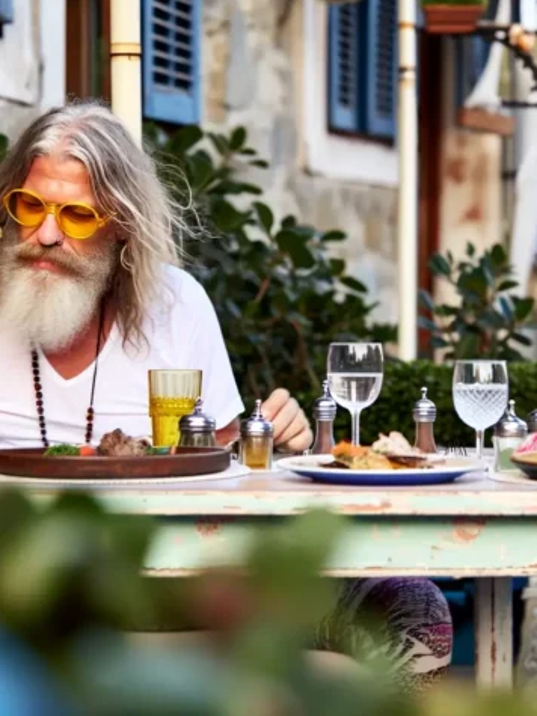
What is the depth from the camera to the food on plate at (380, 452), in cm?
471.2
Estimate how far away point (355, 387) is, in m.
5.50
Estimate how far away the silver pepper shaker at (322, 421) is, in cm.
550.3
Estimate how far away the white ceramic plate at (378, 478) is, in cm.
453.4
